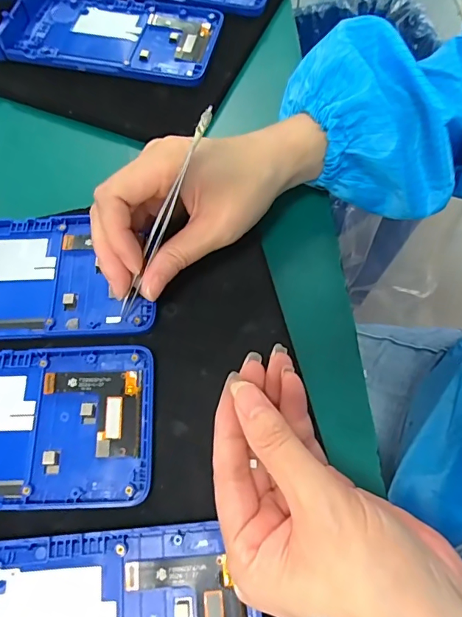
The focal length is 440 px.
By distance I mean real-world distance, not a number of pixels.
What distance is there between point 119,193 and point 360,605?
18.7cm

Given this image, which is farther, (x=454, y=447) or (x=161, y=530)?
(x=454, y=447)

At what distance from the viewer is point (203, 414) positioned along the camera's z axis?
235mm

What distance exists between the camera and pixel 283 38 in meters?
0.370

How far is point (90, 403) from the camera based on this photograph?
23.0cm

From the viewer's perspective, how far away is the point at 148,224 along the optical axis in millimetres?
248

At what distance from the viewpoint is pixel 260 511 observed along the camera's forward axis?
0.609 ft

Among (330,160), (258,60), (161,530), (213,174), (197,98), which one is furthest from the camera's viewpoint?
(258,60)

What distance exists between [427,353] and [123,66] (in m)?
0.390

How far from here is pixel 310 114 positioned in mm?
264

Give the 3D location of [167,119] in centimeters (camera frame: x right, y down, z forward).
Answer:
(-4.7, -13.8, 31.9)

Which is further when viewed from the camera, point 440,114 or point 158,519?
point 440,114

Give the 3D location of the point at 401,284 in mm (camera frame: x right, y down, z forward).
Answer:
(254, -37, 675)

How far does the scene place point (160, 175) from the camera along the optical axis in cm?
21.1

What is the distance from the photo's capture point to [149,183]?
21.0 cm

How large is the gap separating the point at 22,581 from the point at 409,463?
236mm

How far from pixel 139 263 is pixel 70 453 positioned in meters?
0.104

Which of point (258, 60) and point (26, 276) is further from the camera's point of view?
point (258, 60)

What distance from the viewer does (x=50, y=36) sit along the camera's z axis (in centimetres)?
35.1

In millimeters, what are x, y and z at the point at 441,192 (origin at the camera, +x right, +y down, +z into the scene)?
(133, -74, 287)

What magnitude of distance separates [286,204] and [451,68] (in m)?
0.120

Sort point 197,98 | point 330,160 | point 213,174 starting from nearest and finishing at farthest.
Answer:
1. point 213,174
2. point 330,160
3. point 197,98

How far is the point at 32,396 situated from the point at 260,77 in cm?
29.7
